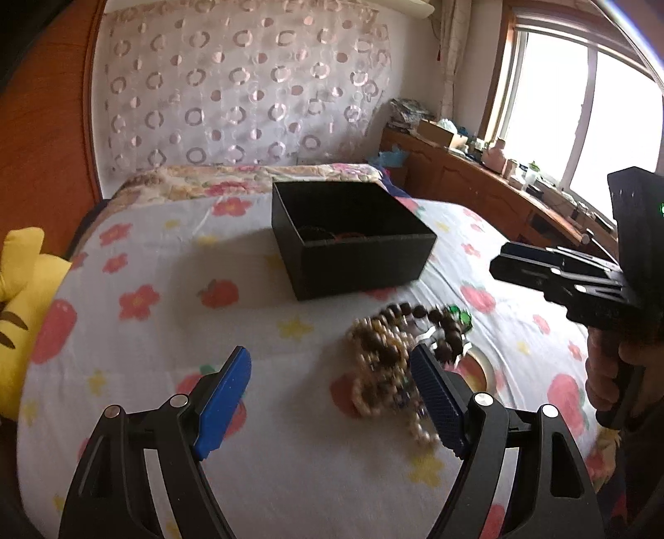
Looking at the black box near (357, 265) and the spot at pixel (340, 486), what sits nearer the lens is the spot at pixel (340, 486).
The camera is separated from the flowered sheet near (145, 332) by 157 mm.
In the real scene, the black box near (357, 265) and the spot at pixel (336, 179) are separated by 1120 mm, point to point.
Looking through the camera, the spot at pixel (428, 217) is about 391 mm away.
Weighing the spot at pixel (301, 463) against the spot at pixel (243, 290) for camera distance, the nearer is the spot at pixel (301, 463).
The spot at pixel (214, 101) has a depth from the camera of 1358 mm.
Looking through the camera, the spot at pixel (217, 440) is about 66 mm away.
